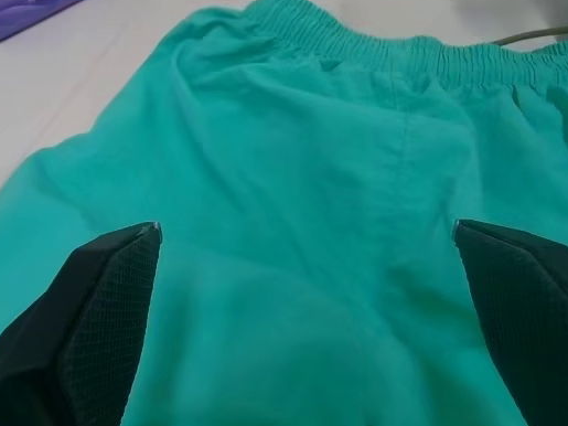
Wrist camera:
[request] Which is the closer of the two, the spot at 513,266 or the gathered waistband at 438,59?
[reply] the spot at 513,266
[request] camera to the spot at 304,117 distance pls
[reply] 19.5 cm
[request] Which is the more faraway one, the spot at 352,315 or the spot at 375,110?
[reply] the spot at 375,110
